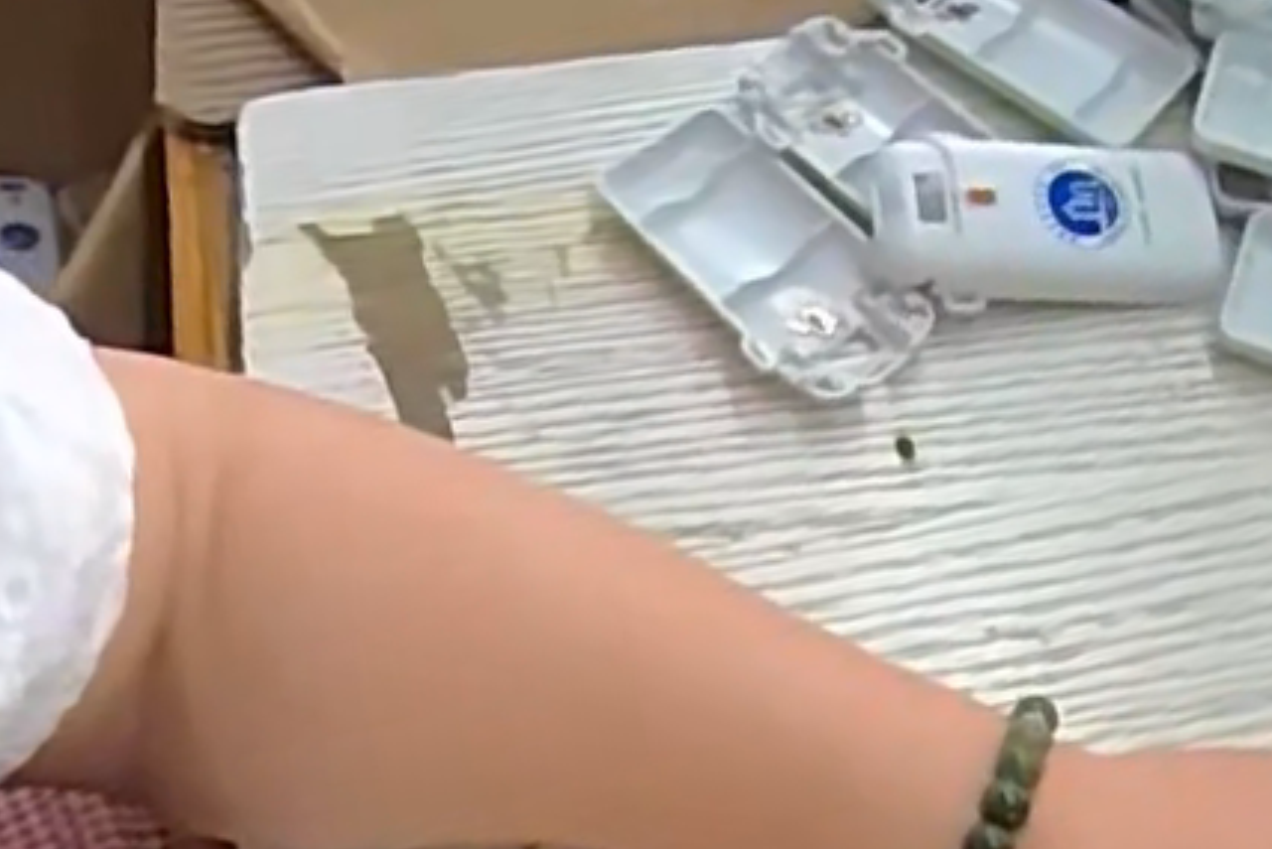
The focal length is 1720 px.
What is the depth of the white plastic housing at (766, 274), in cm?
46.6
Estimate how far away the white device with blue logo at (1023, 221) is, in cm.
46.1
